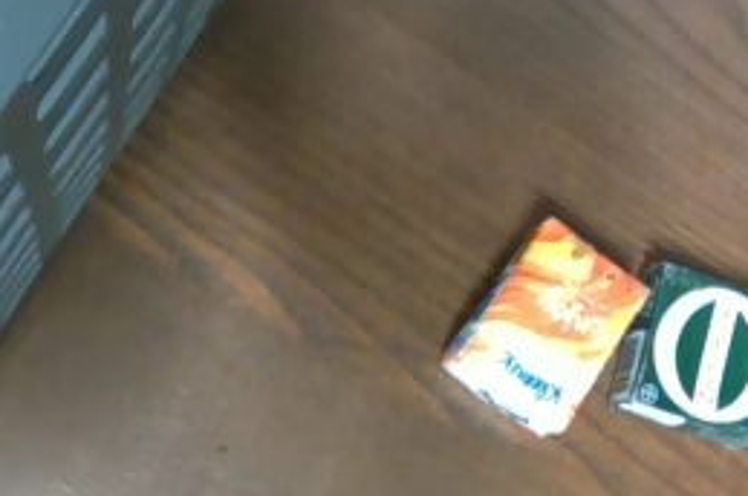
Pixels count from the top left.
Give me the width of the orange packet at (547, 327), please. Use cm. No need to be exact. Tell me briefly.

From the image, the width of the orange packet at (547, 327) is estimated at 5 cm.

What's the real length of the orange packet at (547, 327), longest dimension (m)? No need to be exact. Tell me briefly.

In real life, the orange packet at (547, 327) is about 0.08 m long.

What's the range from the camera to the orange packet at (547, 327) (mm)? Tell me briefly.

Looking through the camera, the orange packet at (547, 327) is about 371 mm away.

